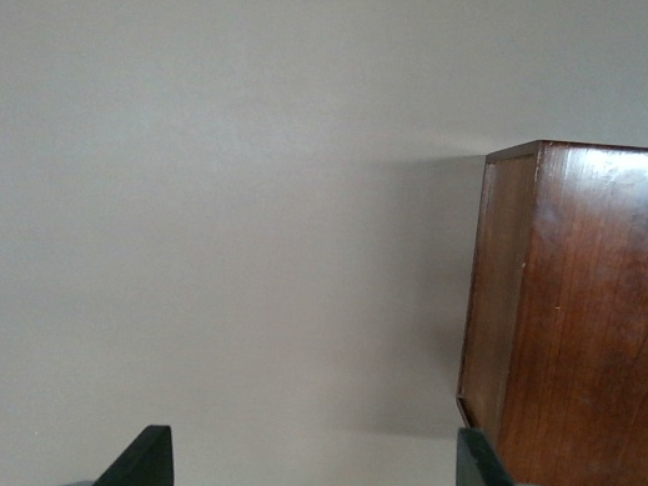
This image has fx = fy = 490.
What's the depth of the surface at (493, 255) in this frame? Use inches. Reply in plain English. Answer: The surface at (493, 255) sits 21.7 in from the camera.
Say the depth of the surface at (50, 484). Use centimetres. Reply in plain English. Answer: The surface at (50, 484) sits 75.5 cm from the camera.
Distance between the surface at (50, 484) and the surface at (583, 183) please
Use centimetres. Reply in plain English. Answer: The straight-line distance between the surface at (50, 484) and the surface at (583, 183) is 85.9 cm.
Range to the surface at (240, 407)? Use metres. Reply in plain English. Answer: The camera is separated from the surface at (240, 407) by 0.710 m.
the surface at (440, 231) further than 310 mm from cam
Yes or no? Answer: Yes
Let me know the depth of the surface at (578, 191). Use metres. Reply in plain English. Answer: The range from the camera to the surface at (578, 191) is 0.428 m.
